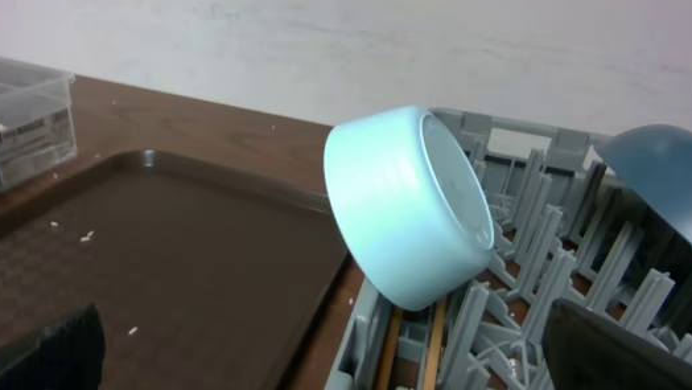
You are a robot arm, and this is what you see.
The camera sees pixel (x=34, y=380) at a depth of 6.4 centimeters.
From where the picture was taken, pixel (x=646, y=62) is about 49.5 centimeters away.
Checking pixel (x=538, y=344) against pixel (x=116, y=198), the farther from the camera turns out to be pixel (x=116, y=198).
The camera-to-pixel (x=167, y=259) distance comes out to 35.6 centimeters.
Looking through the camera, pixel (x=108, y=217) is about 39.5 centimeters away.
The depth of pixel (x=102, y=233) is 37.6 centimeters.
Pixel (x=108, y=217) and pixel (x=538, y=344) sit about 40.2 centimeters from each other.
